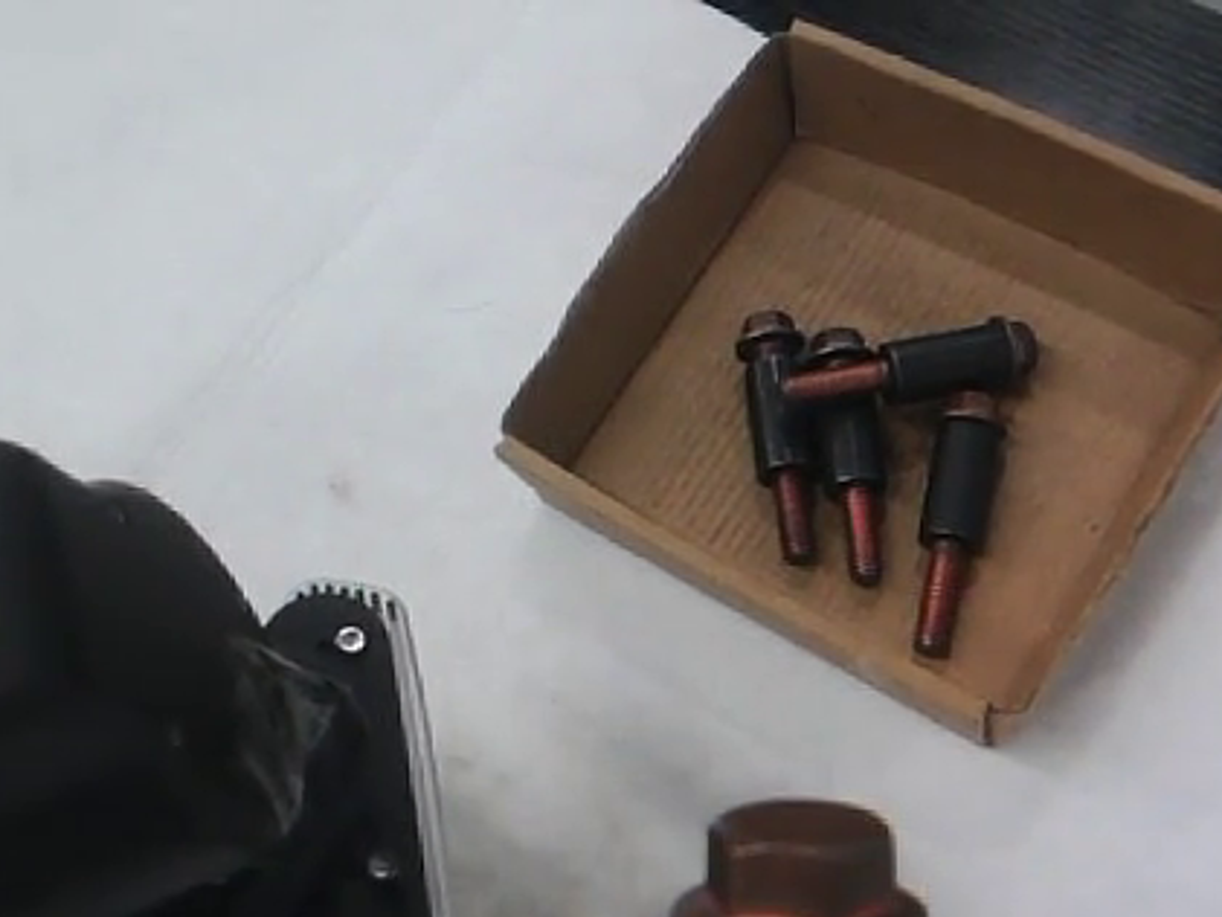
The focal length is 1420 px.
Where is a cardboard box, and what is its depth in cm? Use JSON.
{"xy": [1147, 248], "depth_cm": 40.3}
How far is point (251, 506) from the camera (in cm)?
42.7
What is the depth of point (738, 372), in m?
0.42
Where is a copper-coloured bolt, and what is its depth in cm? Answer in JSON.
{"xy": [796, 886], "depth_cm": 10.7}
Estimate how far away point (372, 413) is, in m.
0.43
